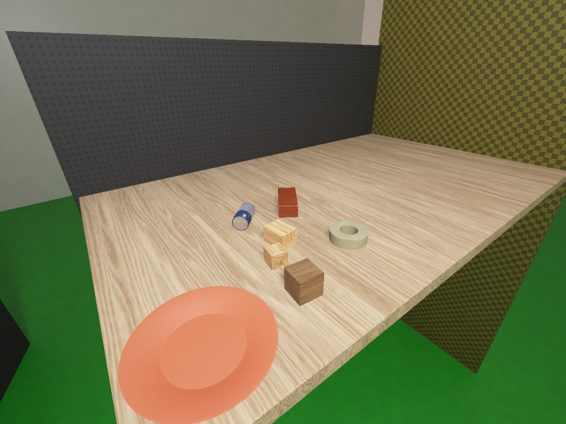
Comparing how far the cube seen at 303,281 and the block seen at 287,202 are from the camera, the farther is the block.
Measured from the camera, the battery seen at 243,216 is 52.2 cm away.
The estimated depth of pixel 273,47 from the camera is 85.5 cm.
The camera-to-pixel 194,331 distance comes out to 32.7 cm.
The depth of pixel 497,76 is 85.7 cm.
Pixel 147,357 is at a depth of 29.3 cm.
